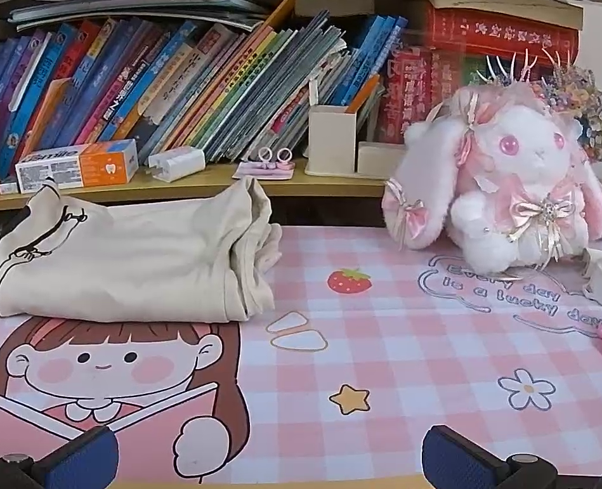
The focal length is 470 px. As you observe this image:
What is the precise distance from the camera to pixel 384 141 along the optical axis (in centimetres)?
53.6

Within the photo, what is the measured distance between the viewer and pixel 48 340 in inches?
12.83

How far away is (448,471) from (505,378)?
0.22 metres

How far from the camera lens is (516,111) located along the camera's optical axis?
0.39 m

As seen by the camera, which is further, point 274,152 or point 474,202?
point 274,152

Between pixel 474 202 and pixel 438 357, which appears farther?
pixel 474 202

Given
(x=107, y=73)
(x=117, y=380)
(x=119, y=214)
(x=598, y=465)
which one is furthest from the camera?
(x=107, y=73)

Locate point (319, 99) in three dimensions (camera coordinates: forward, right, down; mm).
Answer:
(530, 23, -168)

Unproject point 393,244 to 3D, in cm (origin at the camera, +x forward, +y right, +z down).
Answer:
(46.8, 9.2, -0.1)

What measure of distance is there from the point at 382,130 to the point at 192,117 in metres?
0.22

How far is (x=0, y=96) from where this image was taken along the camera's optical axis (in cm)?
50.5

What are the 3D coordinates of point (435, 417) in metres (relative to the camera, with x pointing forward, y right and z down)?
(0.268, 0.084, 0.103)

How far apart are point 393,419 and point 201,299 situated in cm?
15.6

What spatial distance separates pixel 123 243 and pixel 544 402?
34.7 centimetres

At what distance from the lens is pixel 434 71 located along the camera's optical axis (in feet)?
1.66

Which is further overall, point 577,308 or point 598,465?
point 577,308

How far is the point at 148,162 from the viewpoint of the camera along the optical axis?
21.92 inches

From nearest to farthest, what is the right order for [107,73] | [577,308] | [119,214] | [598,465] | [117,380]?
[598,465]
[117,380]
[577,308]
[119,214]
[107,73]

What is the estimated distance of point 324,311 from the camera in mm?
365

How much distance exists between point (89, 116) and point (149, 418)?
0.41 meters

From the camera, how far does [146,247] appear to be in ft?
1.23

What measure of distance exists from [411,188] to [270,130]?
0.629 ft

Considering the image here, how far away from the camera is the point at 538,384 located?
29.2 centimetres
